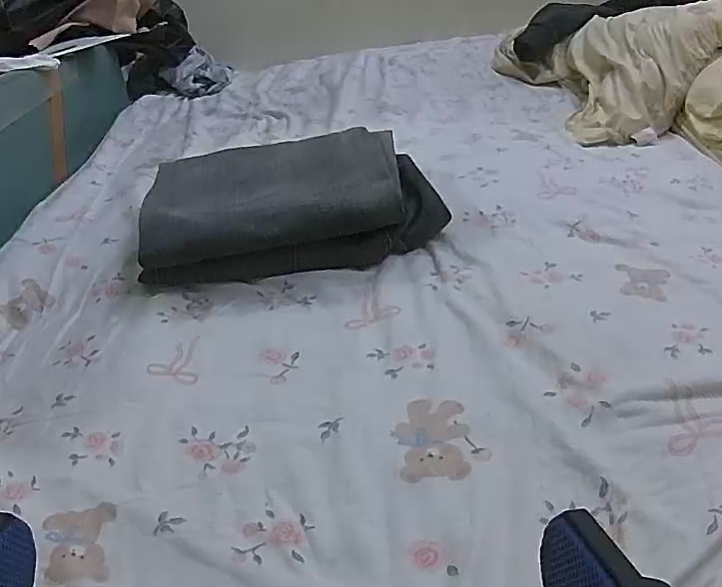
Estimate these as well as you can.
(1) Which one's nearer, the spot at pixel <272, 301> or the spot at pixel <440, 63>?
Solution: spot at pixel <272, 301>
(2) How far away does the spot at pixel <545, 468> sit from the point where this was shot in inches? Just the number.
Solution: 13.6
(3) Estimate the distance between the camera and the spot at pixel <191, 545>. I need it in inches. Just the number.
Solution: 12.7
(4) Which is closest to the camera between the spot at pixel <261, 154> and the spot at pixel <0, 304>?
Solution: spot at pixel <0, 304>
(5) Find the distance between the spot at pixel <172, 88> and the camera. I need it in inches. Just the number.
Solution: 53.7
